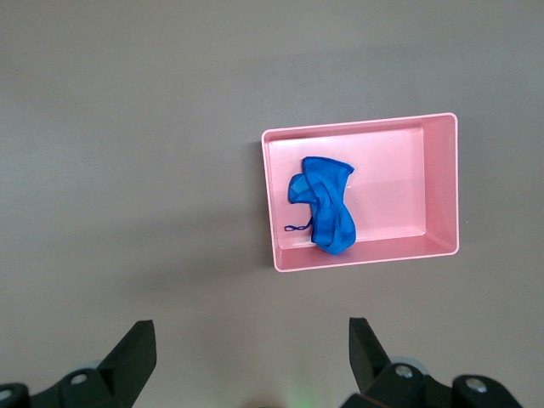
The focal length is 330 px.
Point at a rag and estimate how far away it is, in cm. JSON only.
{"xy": [324, 204], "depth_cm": 61.2}
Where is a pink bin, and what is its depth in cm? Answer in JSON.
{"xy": [441, 183], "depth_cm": 58.2}
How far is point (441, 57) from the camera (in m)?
0.60
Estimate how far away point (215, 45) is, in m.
0.59
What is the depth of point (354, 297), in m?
0.68
